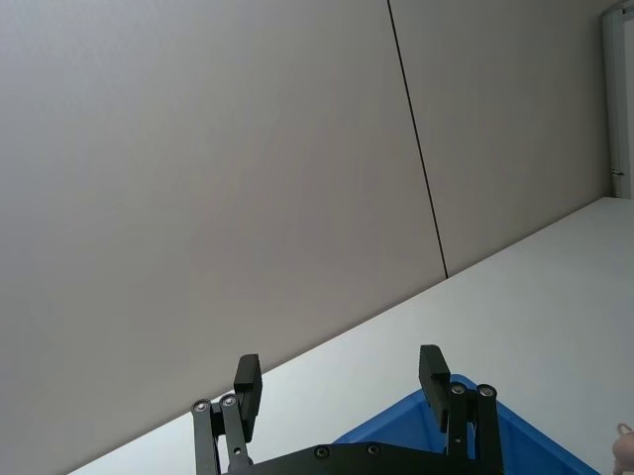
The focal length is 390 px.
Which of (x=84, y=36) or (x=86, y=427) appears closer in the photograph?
(x=84, y=36)

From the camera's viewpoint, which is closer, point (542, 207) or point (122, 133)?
point (122, 133)

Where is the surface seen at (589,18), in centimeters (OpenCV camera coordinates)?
(48.8, -38.5, 69.7)

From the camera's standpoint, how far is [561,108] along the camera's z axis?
71.5cm

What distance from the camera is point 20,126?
419 millimetres

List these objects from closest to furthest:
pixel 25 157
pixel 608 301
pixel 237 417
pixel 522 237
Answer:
pixel 237 417
pixel 25 157
pixel 608 301
pixel 522 237

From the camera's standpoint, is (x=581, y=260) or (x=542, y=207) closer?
(x=581, y=260)

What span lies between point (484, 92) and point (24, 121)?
648 millimetres

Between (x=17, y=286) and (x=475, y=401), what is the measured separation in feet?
1.61

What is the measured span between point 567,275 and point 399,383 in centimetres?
33.2

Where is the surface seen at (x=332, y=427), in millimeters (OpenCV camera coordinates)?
(16, 225, 445)

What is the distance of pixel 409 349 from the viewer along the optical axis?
53.6 cm

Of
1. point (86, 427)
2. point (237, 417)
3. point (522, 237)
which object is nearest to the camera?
point (237, 417)

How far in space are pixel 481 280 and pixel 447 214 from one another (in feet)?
0.41

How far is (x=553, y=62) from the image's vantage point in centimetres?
68.8

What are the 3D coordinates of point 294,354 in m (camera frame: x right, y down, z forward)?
(-0.037, 0.188, 0.595)

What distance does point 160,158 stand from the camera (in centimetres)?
48.0

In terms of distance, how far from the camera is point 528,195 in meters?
0.73

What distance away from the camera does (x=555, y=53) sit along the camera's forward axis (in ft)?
2.25

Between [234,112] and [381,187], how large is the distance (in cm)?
24.5

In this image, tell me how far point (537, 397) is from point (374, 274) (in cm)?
28.0

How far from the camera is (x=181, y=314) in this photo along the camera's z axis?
0.52 m

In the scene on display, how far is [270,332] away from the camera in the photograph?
0.57 meters
